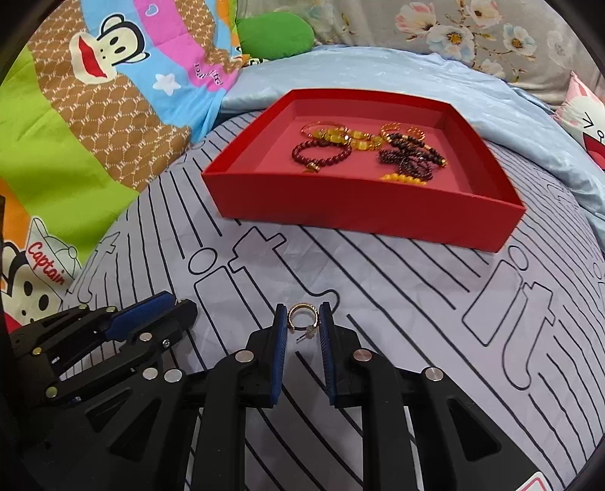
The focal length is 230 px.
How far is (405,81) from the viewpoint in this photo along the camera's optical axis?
0.35m

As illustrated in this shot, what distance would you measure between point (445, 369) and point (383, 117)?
32.5cm

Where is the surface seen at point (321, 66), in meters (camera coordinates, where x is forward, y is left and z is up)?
(0.458, -0.047, 0.481)

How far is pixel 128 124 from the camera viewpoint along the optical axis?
10.44 inches

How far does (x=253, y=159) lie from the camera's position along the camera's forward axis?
22.9 centimetres

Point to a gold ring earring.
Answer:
(302, 321)

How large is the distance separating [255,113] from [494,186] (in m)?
0.38

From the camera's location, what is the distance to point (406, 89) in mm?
312

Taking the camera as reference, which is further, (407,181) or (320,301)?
(407,181)

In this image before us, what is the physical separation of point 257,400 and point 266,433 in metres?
0.06

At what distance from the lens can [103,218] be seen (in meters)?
0.24

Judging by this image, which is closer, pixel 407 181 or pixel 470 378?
pixel 470 378

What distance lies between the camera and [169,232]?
199 millimetres

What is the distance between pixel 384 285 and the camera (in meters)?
0.14

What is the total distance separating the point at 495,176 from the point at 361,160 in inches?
5.44

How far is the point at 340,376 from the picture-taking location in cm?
7.2

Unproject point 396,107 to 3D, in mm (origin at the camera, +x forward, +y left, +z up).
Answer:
(269, -132, 211)

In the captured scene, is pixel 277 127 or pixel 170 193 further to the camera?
pixel 277 127
